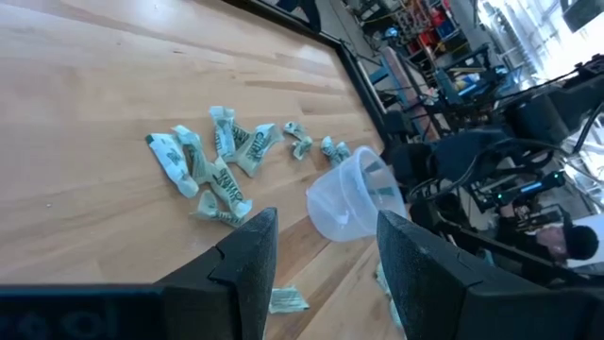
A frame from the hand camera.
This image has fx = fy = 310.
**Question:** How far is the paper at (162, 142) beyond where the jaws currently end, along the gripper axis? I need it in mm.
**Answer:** Close to 138 mm.

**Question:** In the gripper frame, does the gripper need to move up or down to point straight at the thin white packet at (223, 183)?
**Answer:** Go down.

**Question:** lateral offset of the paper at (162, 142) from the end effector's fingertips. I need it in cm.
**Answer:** About 12.3 cm to the left.

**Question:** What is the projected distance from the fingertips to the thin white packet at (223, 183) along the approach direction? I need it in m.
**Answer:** That'd be 0.156 m.

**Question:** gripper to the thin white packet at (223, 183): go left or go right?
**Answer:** The thin white packet at (223, 183)? left.

